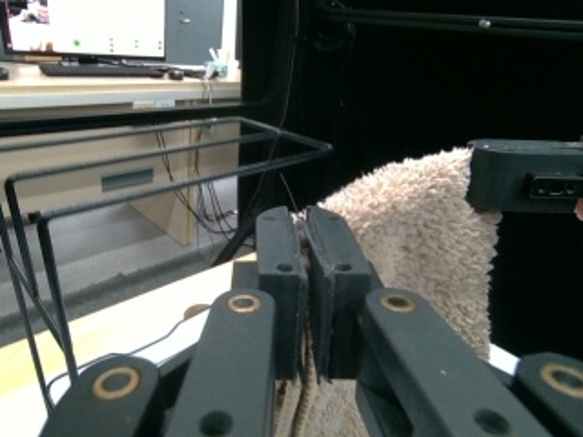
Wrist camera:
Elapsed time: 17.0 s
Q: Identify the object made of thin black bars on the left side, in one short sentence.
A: It is a black wire rack.
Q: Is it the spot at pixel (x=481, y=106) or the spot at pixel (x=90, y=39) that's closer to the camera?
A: the spot at pixel (x=481, y=106)
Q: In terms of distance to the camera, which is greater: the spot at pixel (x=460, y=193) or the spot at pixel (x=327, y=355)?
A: the spot at pixel (x=460, y=193)
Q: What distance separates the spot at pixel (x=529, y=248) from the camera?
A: 1.199 meters
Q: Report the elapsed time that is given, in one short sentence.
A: The elapsed time is 17.0 s.
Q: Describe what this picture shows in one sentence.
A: A dark robotic gripper pinches a fluffy beige cloth over a table, with a black wire rack on the left and a desk with a monitor in the background.
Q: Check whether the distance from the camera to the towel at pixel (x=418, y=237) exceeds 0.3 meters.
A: no
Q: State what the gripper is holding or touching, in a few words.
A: A fluffy beige cloth
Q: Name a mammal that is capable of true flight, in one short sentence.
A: A bat is a mammal capable of true flight.
